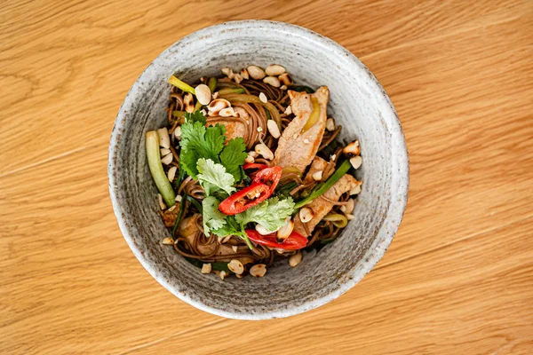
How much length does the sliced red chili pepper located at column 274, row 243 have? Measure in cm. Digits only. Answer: 3.6
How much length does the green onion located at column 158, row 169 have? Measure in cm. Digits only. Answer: 4.8
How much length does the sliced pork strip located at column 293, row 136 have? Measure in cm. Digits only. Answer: 5.3
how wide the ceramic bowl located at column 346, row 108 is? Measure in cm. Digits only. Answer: 17.9
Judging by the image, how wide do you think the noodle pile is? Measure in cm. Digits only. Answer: 11.4
